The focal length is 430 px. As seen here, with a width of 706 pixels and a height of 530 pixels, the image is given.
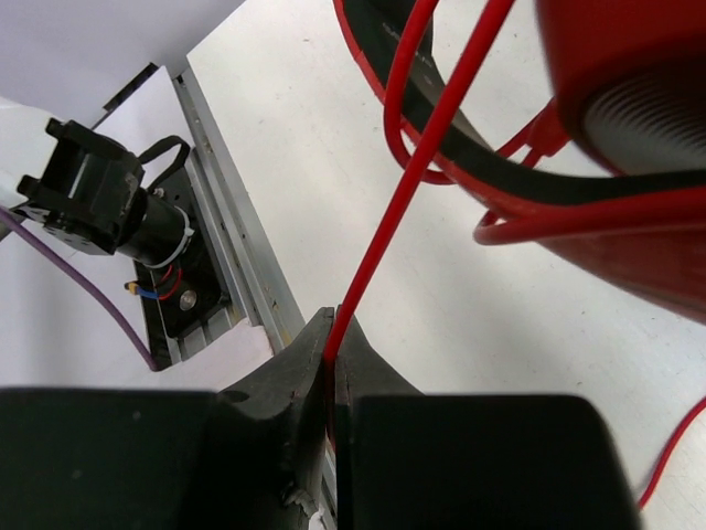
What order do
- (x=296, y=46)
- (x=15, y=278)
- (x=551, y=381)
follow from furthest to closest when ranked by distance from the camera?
(x=15, y=278)
(x=296, y=46)
(x=551, y=381)

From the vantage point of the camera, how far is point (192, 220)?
432 millimetres

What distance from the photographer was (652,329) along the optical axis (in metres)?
0.234

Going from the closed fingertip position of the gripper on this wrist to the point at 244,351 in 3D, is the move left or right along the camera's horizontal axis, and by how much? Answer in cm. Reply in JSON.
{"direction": "left", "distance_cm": 8.3}

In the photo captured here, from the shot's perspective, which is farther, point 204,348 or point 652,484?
point 204,348

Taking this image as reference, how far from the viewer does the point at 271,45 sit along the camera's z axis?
0.493 m

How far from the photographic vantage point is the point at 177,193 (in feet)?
1.517

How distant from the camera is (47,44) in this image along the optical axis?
52.5 centimetres

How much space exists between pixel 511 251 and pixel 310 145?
0.710 feet

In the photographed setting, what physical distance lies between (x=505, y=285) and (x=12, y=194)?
0.332 m

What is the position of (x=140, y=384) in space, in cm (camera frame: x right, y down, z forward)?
(-19.7, 10.5, 39.8)

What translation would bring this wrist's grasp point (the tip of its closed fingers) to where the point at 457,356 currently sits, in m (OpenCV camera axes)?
(0.073, 0.037, 0.127)

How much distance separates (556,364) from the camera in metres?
0.249

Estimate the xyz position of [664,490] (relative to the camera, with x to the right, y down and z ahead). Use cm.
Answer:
(15.2, 10.7, 20.9)

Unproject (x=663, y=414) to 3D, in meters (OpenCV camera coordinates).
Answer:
(0.159, 0.073, 0.219)

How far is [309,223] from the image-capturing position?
1.223 feet

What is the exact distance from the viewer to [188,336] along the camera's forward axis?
1.295 feet

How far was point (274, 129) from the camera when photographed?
17.26 inches

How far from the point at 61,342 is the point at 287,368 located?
0.497 metres

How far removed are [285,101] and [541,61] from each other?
24.6 cm

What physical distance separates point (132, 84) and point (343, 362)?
2.151 ft

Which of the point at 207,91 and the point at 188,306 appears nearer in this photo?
the point at 188,306

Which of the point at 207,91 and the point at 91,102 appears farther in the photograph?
the point at 91,102

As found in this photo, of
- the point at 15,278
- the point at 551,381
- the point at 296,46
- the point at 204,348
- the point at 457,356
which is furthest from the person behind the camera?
the point at 15,278

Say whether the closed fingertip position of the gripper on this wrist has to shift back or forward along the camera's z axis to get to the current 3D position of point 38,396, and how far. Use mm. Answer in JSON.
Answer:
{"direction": "back", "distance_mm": 117}

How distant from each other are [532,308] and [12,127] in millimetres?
357

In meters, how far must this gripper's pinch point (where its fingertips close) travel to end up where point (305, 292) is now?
0.203
